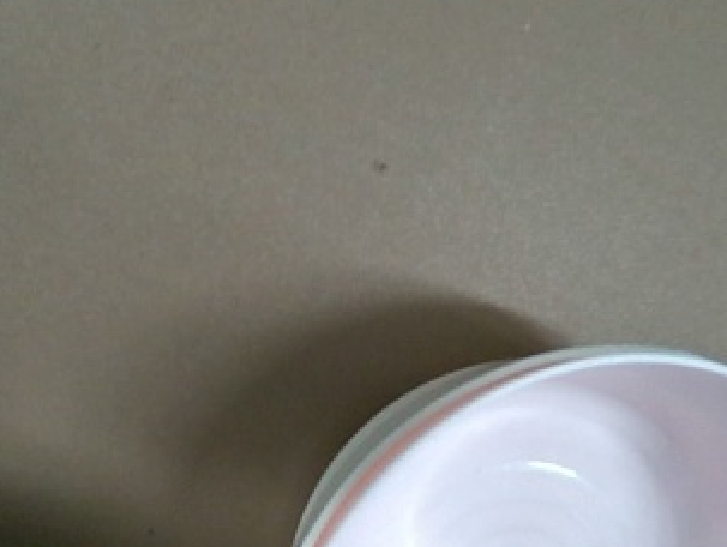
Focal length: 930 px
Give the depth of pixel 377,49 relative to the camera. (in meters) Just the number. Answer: 0.185
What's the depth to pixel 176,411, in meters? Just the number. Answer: 0.182
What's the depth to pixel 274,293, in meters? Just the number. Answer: 0.184
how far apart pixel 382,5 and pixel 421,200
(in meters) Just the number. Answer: 0.037
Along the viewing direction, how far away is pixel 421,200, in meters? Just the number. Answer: 0.189
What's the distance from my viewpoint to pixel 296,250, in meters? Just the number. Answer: 0.184
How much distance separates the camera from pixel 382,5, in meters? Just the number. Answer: 0.184
